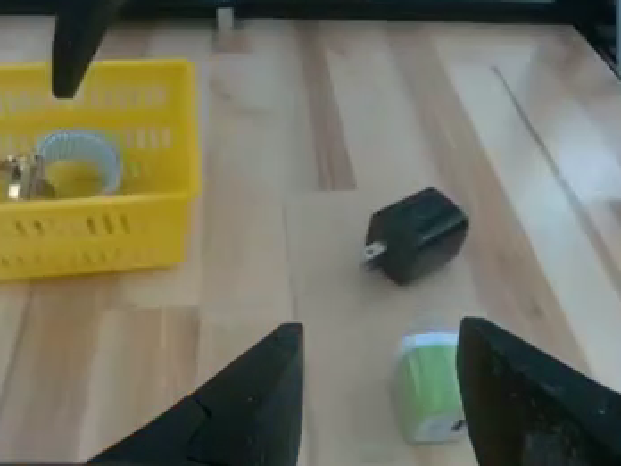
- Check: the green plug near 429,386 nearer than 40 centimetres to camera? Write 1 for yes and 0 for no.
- 1
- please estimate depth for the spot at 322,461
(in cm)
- It's roughly 22.5 centimetres from the lens.
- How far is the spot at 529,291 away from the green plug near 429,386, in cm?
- Around 10.3 centimetres, point to point.
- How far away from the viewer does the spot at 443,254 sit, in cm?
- Its depth is about 28.6 centimetres.
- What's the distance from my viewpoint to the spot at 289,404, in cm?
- Maybe 8.4 centimetres.
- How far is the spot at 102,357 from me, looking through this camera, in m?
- It's 0.253 metres away.
